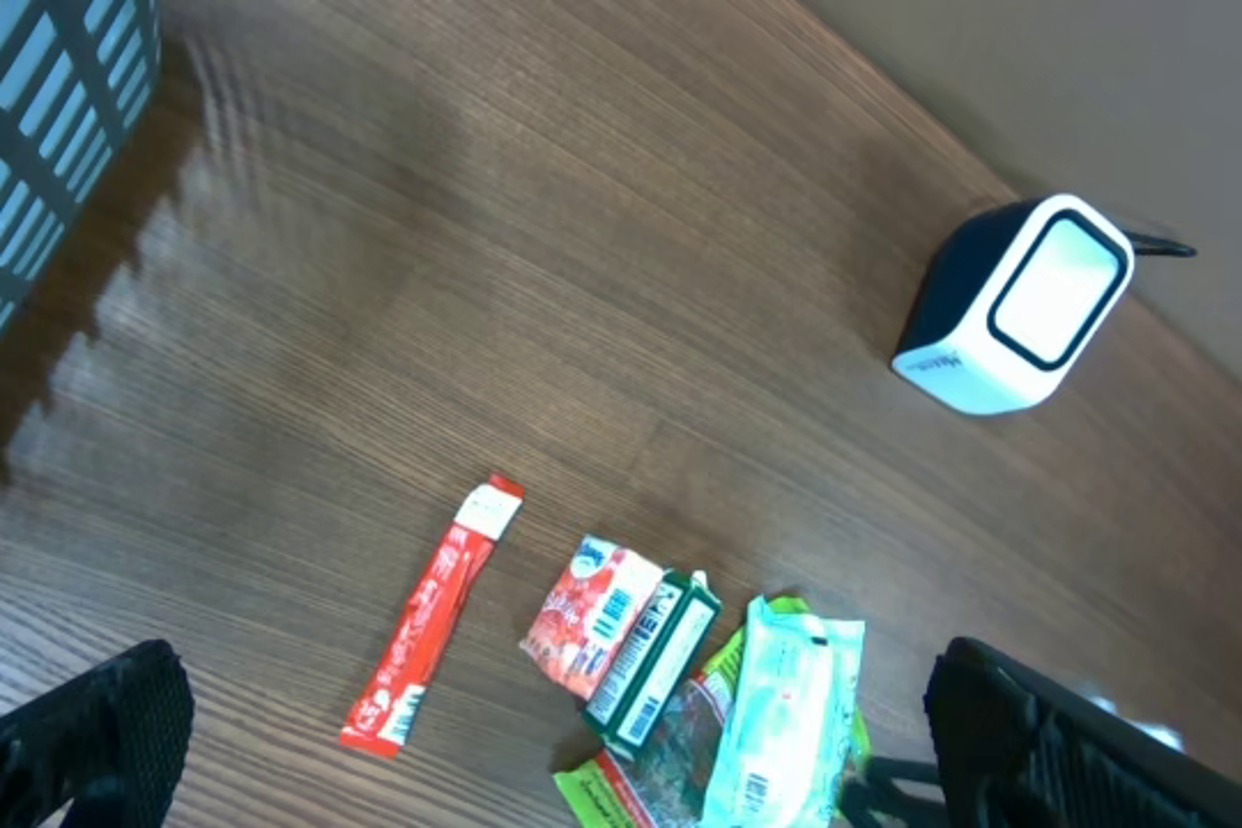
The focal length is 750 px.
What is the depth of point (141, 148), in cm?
34.6
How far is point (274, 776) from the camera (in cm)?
36.5
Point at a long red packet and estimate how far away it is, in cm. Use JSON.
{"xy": [380, 721], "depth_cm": 37.3}
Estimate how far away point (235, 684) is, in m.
0.359
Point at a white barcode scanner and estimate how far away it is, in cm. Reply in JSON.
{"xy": [1029, 277], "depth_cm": 43.5}
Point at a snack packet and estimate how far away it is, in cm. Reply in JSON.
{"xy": [603, 587], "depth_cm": 37.1}
